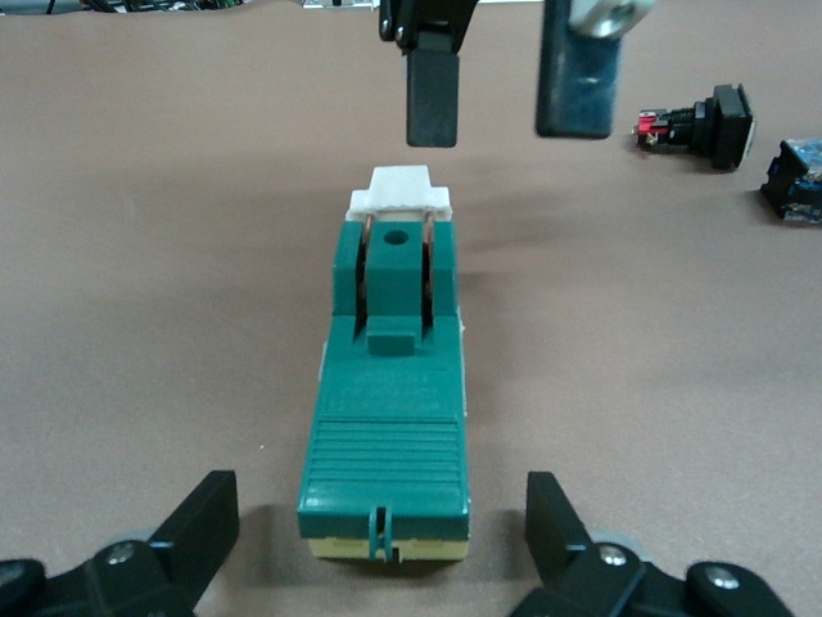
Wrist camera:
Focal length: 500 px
From the image, the width of the load switch is estimated at 1.7 in.
From the look of it, the load switch is 5.5 in from the camera.
